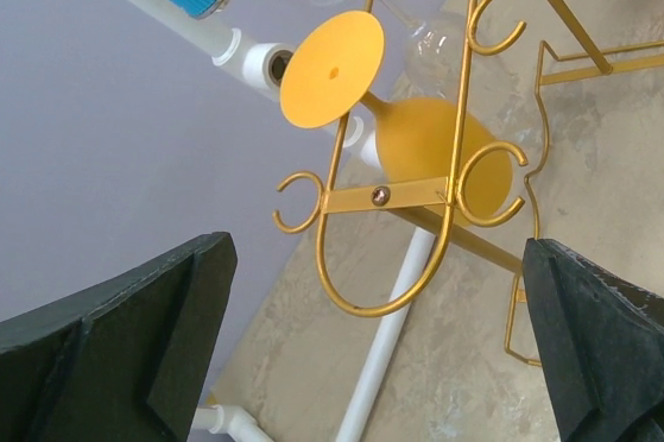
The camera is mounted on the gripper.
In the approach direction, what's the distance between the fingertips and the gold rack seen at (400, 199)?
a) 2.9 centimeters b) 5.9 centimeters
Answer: b
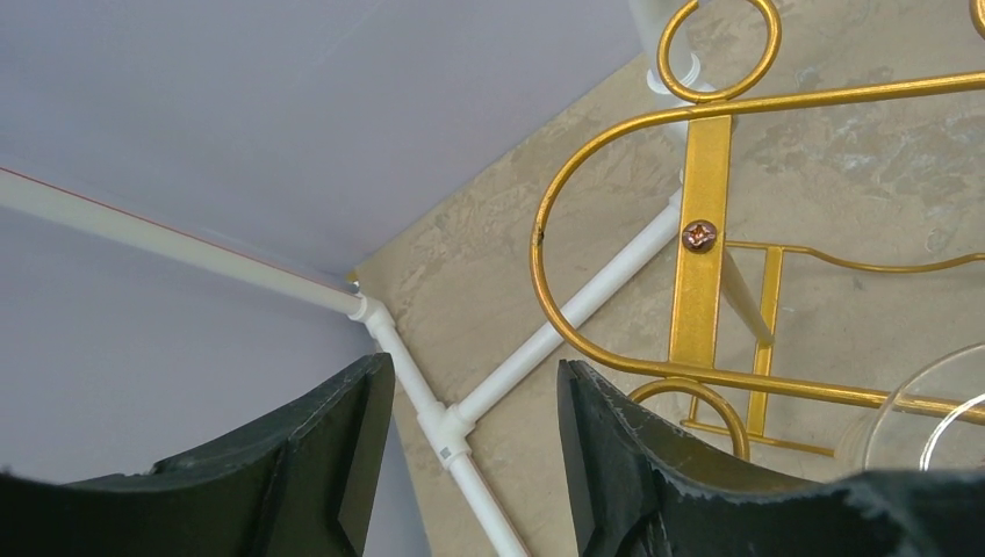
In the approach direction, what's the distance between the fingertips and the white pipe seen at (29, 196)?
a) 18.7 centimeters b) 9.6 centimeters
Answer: a
